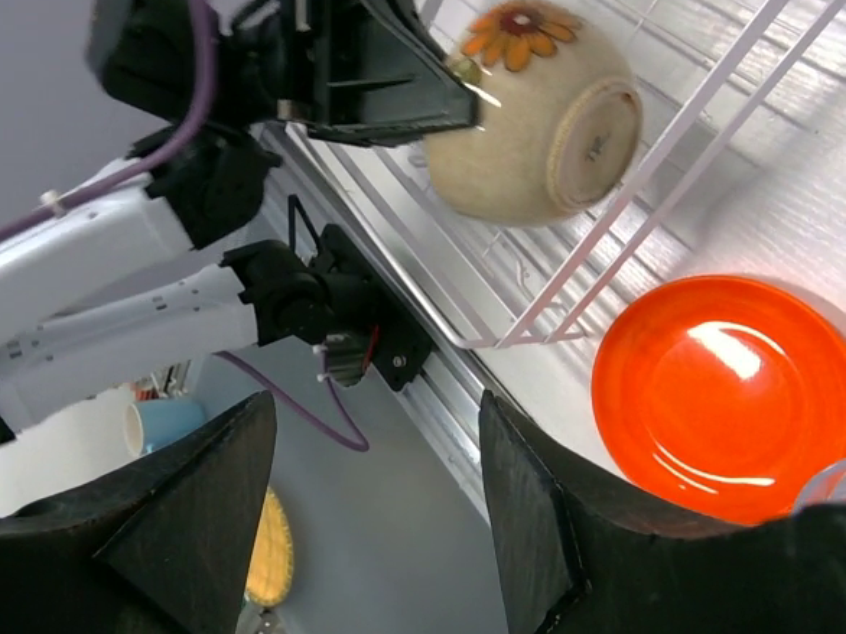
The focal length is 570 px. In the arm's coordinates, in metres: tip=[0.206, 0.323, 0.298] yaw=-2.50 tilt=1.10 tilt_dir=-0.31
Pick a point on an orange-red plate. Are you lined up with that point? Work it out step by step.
Orange-red plate: at (719, 371)
Going straight down, the gripper lands at: (745, 345)
Offset right in the picture ≈ -0.014 m
Offset up in the picture ≈ -0.017 m
Picture right, in the arm's axes = (cos(yaw), sin(yaw)) = (cos(-2.50), sin(-2.50)) = (-0.801, -0.598)
Picture up, in the arm's axes = (-sin(yaw), cos(yaw)) = (0.598, -0.801)
Move = offset right × picture right + offset up × picture up = -0.014 × (-0.801, -0.598) + (-0.017) × (0.598, -0.801) = (0.001, 0.022) m
Target = tip + move = (0.206, 0.323) + (0.001, 0.022) = (0.207, 0.345) m
Distance to move = √(0.001² + 0.022²) = 0.022 m
Lined up (within 0.02 m)? 0.022 ≥ 0.02, so no
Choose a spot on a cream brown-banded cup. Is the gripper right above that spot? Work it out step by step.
Cream brown-banded cup: at (552, 145)
Going straight down, the gripper lands at: (745, 345)
Offset right in the picture ≈ -0.033 m
Offset up in the picture ≈ 0.096 m
Picture right, in the arm's axes = (cos(yaw), sin(yaw)) = (cos(-2.50), sin(-2.50)) = (-0.801, -0.598)
Picture up, in the arm's axes = (-sin(yaw), cos(yaw)) = (0.598, -0.801)
Move = offset right × picture right + offset up × picture up = -0.033 × (-0.801, -0.598) + 0.096 × (0.598, -0.801) = (0.084, -0.057) m
Target = tip + move = (0.206, 0.323) + (0.084, -0.057) = (0.290, 0.266) m
Distance to move = √(0.084² + (-0.057)²) = 0.102 m
Lined up (within 0.02 m)? 0.102 ≥ 0.02, so no
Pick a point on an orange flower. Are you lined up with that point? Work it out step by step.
Orange flower: at (517, 29)
Going straight down, the gripper lands at: (745, 345)
Offset right in the picture ≈ -0.050 m
Offset up in the picture ≈ 0.151 m
Picture right, in the arm's axes = (cos(yaw), sin(yaw)) = (cos(-2.50), sin(-2.50)) = (-0.801, -0.598)
Picture up, in the arm's axes = (-sin(yaw), cos(yaw)) = (0.598, -0.801)
Move = offset right × picture right + offset up × picture up = -0.050 × (-0.801, -0.598) + 0.151 × (0.598, -0.801) = (0.130, -0.091) m
Target = tip + move = (0.206, 0.323) + (0.130, -0.091) = (0.336, 0.232) m
Distance to move = √(0.130² + (-0.091)²) = 0.159 m
Lined up (within 0.02 m)? 0.159 ≥ 0.02, so no
